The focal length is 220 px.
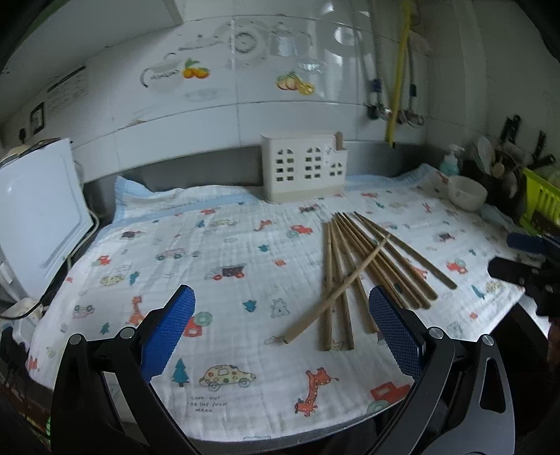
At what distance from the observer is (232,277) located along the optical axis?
10.71 inches

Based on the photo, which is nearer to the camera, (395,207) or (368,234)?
(368,234)

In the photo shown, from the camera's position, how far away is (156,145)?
436 millimetres

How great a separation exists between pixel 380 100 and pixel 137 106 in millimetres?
633

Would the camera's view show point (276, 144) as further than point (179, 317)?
Yes

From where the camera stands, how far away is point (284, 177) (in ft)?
1.434

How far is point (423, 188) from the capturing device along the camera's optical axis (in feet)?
1.734

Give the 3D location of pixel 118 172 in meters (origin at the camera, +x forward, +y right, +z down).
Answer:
(0.424, -0.420, -0.138)

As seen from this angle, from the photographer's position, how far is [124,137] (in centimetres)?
39.5

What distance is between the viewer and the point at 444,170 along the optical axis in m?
0.494

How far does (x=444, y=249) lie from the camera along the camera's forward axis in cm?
29.3

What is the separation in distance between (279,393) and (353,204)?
389 millimetres

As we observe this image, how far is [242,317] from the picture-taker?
21.8 centimetres

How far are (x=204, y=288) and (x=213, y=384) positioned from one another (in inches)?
5.09

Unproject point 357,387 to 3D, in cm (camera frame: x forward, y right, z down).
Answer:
(14.1, 6.6, 14.0)

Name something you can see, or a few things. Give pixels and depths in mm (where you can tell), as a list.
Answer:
- green rack (541, 203)
- white house-shaped utensil holder (303, 167): 435 mm
- printed cloth (224, 245): 333 mm

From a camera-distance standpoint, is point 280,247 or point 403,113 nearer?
point 280,247

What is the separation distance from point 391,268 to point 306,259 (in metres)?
0.123
